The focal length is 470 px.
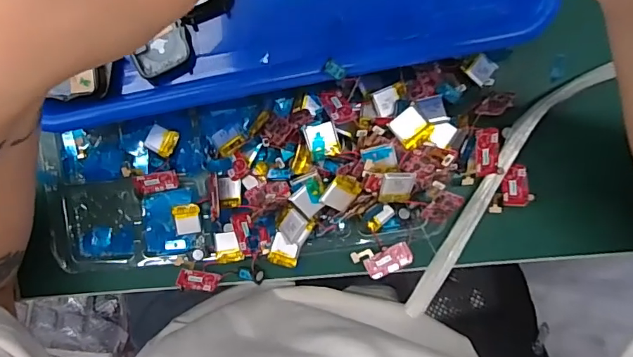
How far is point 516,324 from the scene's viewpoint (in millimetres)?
451

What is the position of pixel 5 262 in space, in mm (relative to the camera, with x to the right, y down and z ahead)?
(-172, 45, 235)

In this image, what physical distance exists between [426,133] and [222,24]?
0.472 ft

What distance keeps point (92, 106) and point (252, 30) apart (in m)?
0.113

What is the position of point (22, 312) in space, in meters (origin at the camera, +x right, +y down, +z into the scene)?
(-0.549, 0.248, 0.790)

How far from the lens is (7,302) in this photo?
0.887 ft

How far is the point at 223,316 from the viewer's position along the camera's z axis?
380 millimetres

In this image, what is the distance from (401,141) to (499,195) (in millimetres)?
83

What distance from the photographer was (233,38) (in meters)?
0.310

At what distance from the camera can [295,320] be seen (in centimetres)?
37.4

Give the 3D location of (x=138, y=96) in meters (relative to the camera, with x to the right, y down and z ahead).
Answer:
(-0.116, -0.053, 0.299)

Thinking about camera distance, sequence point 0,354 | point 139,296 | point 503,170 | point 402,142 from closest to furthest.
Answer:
point 0,354
point 402,142
point 503,170
point 139,296

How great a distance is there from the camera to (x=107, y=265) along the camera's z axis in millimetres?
304

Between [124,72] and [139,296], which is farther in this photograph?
[139,296]

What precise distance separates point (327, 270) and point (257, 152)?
92 mm

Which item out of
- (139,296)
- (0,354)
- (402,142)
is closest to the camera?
(0,354)

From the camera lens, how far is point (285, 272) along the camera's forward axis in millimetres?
324

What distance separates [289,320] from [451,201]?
160mm

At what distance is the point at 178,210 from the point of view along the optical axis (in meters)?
0.308

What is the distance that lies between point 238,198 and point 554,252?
0.227 m

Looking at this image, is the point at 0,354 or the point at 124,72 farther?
the point at 124,72

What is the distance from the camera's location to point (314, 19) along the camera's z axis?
0.314 metres

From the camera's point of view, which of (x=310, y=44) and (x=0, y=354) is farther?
(x=310, y=44)
